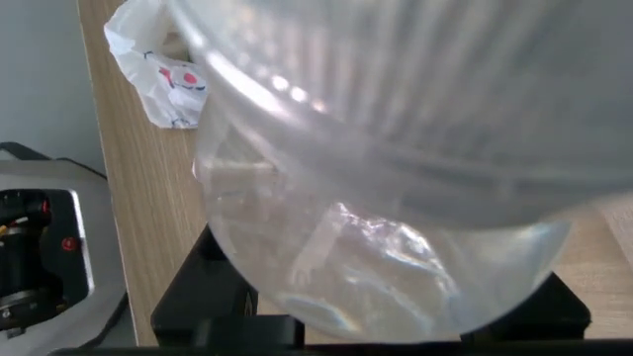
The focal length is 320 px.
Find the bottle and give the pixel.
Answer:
[396, 158]

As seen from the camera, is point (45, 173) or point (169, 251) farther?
point (45, 173)

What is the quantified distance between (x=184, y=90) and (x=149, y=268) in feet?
0.63

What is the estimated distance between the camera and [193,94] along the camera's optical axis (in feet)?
1.15

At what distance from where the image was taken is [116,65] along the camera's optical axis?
38.3cm

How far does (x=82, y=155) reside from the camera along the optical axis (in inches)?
39.33

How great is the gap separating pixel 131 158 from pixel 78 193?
0.60 m

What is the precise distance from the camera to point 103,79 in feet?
1.23

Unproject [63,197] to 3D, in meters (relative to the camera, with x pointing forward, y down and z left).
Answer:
(0.792, 0.053, 0.625)

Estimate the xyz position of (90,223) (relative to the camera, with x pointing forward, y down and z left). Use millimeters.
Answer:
(803, 121, 566)

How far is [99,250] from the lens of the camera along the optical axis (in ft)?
2.60

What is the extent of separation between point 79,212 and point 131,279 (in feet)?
2.04

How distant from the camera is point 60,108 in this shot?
1.04m

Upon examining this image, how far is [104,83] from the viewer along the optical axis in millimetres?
373

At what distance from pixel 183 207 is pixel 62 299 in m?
0.62

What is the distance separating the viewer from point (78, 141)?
1.01m
